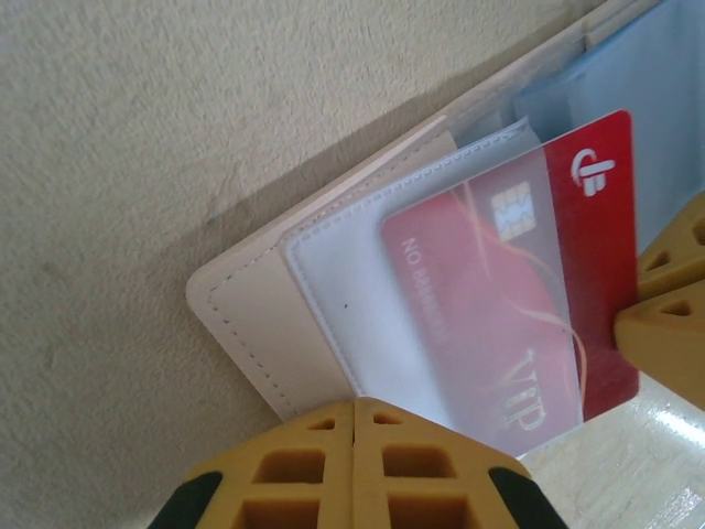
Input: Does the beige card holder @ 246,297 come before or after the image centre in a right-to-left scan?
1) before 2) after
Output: 2) after
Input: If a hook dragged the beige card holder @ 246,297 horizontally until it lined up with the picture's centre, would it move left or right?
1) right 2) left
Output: 1) right
